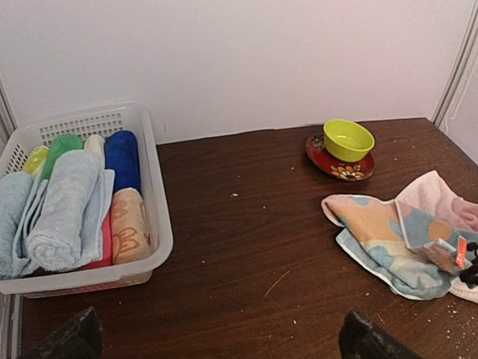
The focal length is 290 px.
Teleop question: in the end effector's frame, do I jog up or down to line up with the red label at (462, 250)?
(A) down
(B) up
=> (A) down
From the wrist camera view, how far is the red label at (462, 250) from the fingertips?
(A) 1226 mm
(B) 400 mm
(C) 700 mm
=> (B) 400 mm
